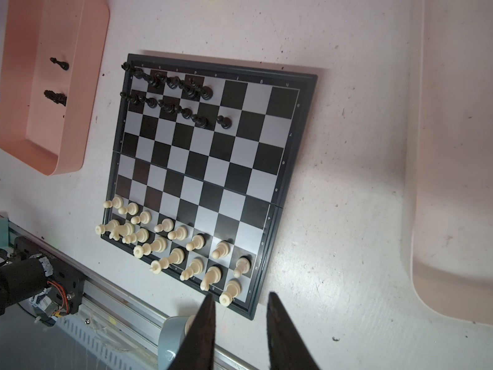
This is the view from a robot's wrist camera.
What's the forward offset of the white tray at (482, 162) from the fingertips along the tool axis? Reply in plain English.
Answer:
The remaining forward travel before the fingers are even with the white tray at (482, 162) is 3.9 inches.
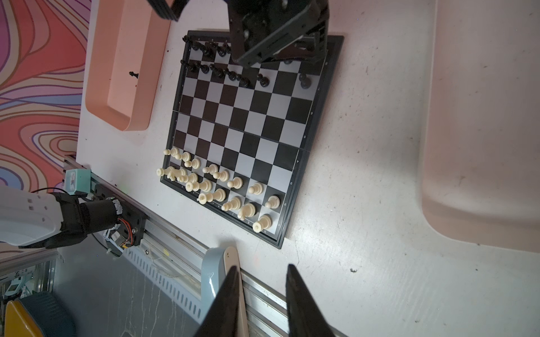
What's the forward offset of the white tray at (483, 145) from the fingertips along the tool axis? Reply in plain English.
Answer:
The remaining forward travel before the fingers are even with the white tray at (483, 145) is 4.0 inches.
